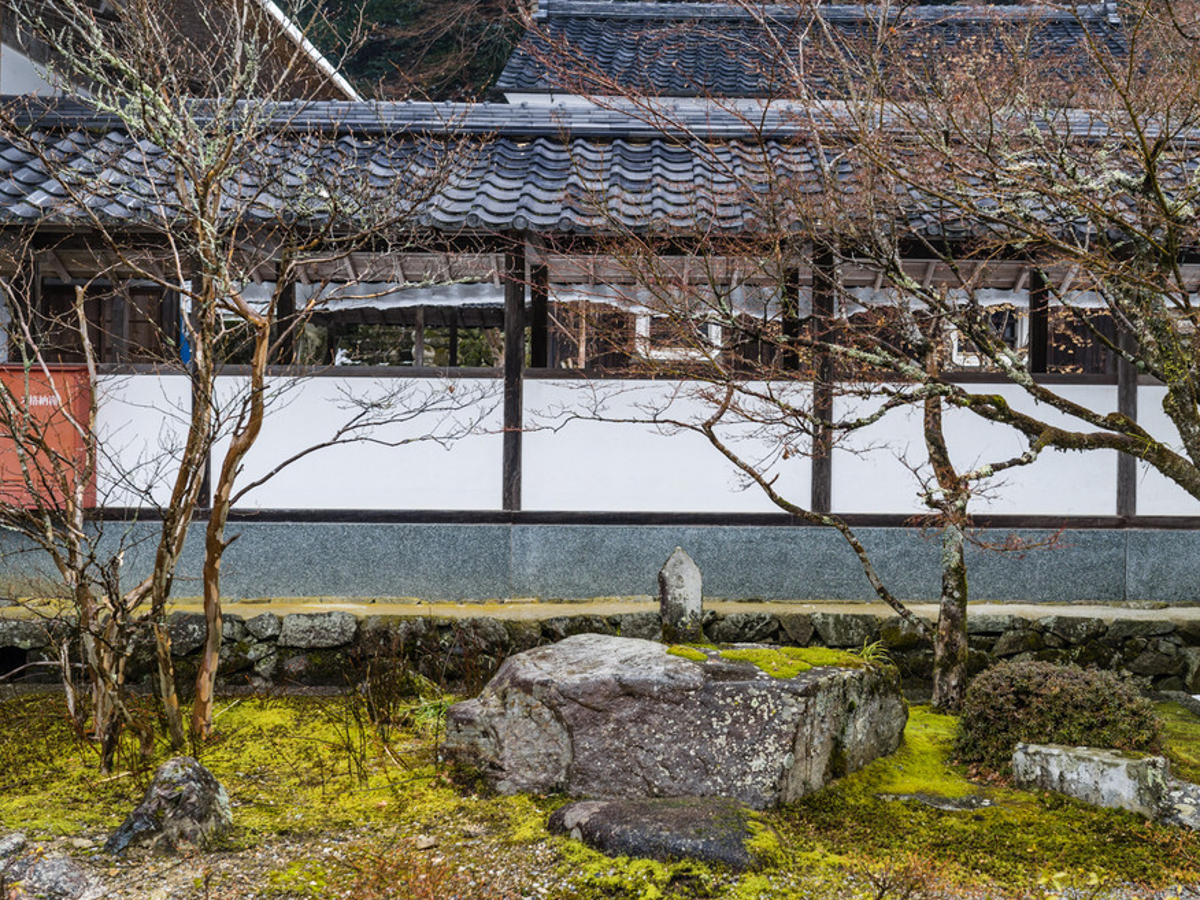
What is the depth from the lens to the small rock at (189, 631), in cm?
785.5
